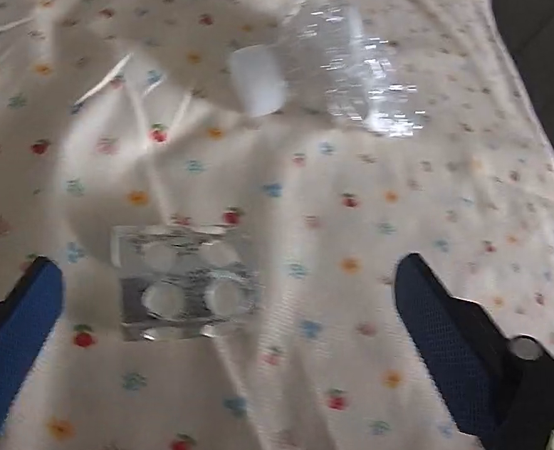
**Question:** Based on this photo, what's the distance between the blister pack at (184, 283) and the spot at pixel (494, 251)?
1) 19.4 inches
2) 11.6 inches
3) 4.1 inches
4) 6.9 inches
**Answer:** 4) 6.9 inches

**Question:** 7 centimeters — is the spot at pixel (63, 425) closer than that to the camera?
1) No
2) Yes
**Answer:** 1) No

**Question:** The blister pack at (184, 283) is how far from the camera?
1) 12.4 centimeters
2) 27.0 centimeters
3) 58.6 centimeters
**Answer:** 1) 12.4 centimeters

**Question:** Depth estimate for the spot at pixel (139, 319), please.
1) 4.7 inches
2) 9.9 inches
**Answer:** 1) 4.7 inches

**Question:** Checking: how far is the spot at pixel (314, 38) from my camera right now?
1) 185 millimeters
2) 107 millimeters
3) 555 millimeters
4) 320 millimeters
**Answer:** 1) 185 millimeters

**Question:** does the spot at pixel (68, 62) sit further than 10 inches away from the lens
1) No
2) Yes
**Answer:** 1) No

